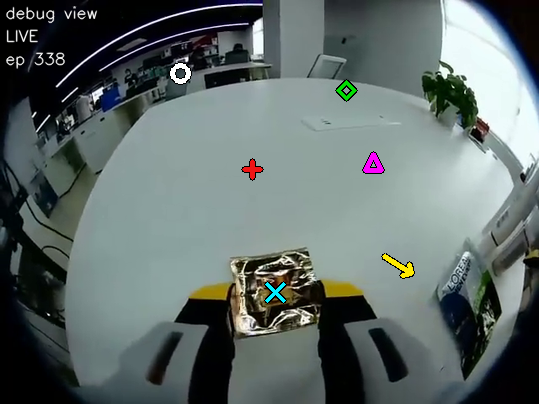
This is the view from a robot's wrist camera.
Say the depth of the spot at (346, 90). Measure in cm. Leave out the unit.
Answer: 56.9
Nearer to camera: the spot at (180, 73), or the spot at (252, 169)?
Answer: spot at (252, 169)
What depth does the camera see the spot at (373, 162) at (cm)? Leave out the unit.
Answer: 22.7
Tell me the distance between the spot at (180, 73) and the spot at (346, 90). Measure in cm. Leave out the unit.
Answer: 154.7
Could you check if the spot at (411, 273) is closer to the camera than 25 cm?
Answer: Yep
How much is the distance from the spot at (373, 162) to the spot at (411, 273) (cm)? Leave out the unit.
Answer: 16.5
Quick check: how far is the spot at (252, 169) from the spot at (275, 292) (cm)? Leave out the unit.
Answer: 14.8
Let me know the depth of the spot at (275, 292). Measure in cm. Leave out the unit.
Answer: 11.9
